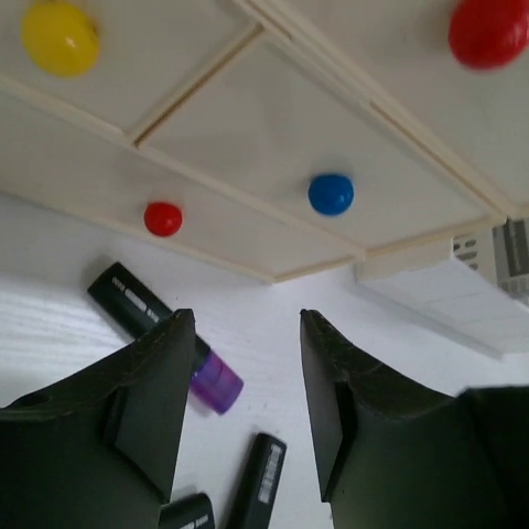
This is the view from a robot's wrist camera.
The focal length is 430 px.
Moving leftward in the image from the red knob at column 492, row 32, is the gripper heading away from or toward the blue knob at column 330, row 193?
A) toward
B) away from

A

If the blue knob at column 330, row 193 were nudged slightly to the left in the image, would the gap between it and the red knob at column 492, row 32 in the photo shrink?
A) yes
B) no

B

